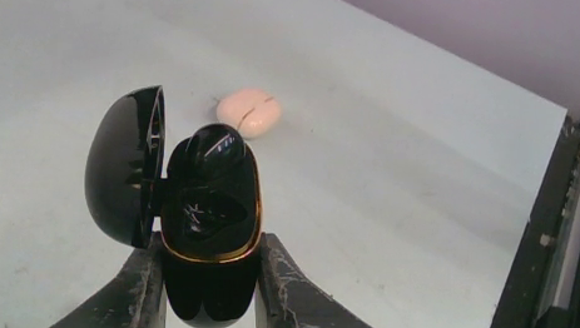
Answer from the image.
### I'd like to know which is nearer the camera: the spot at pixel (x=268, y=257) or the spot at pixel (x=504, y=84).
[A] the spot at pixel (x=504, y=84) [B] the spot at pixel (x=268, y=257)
B

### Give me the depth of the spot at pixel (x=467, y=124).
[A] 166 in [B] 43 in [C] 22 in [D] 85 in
C

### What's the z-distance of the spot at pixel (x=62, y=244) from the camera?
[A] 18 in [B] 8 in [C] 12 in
C

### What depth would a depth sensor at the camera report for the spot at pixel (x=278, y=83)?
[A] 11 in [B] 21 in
B

